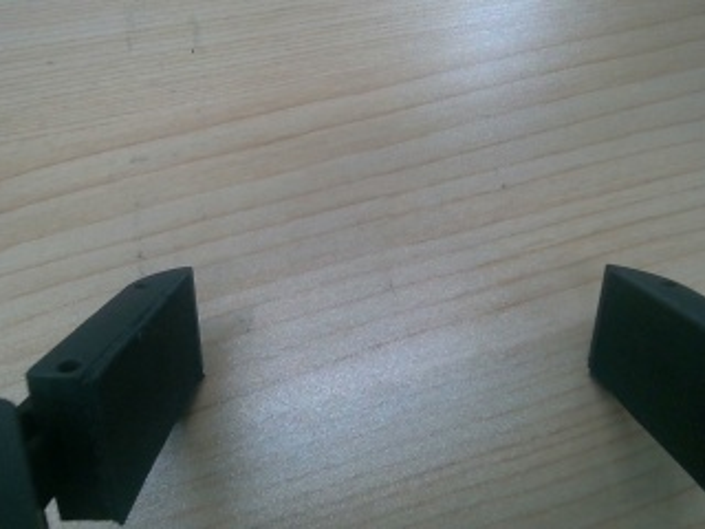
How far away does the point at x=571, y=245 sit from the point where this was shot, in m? Along the camera's viewing axis, the point at x=571, y=245 is 0.118 m out.
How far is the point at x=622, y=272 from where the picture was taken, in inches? The point at x=622, y=272 lies at roughly 3.3 in from the camera.
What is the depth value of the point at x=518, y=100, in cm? Looking through the camera, the point at x=518, y=100 is about 14.0 cm away.
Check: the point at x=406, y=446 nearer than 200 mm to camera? Yes
